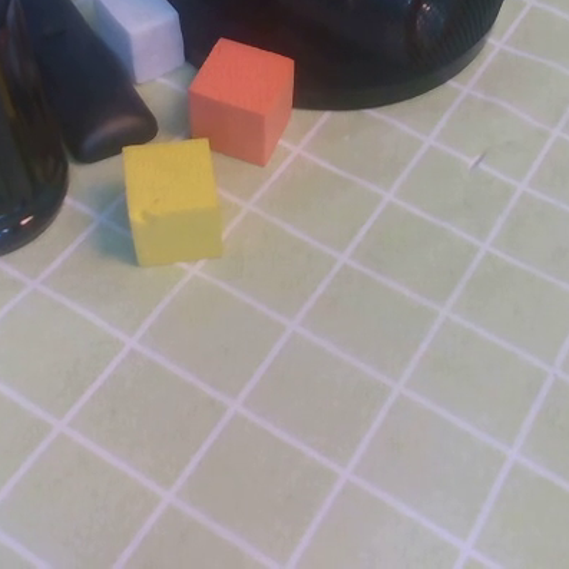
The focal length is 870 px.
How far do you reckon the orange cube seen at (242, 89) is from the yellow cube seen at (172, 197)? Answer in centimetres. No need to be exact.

Looks like 7 cm.

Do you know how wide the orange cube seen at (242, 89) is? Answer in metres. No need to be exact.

Best guess: 0.05 m.

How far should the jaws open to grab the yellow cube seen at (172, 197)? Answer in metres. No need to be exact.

I'd put it at 0.03 m.

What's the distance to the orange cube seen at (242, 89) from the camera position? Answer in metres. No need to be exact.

0.38 m.

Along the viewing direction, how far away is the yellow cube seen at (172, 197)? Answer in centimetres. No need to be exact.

Around 34 cm.

